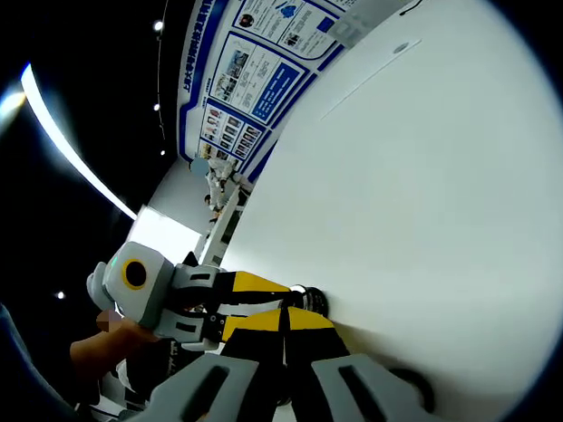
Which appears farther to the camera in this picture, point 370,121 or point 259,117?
point 259,117

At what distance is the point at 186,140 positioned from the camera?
3381 millimetres

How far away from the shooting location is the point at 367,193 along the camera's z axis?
0.148 meters

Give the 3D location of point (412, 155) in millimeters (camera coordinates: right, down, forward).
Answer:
(98, -43, 115)

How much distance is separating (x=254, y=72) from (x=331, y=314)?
2.499m

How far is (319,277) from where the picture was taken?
0.493 feet

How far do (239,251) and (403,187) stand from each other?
0.417m

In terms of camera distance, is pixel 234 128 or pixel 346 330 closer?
pixel 346 330

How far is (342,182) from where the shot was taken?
193 millimetres

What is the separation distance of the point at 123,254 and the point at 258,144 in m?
3.135

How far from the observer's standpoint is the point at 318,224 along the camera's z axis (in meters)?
0.196

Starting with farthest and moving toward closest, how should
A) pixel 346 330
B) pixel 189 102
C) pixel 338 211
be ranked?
pixel 189 102
pixel 338 211
pixel 346 330

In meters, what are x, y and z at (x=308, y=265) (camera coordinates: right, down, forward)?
(0.026, 0.051, 0.174)

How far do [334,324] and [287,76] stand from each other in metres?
2.383

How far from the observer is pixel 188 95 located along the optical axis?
233.6 cm

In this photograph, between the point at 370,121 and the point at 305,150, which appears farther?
the point at 305,150

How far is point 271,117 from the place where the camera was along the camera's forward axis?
247.7 centimetres

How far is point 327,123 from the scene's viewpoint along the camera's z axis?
1.120 feet

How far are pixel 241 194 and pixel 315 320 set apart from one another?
215.4cm

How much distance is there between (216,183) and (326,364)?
2409 millimetres

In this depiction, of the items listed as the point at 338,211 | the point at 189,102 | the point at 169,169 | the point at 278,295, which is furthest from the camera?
the point at 169,169

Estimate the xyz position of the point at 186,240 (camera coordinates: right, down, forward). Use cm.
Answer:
(-203.2, 61.1, 370.8)

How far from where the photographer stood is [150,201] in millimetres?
3584
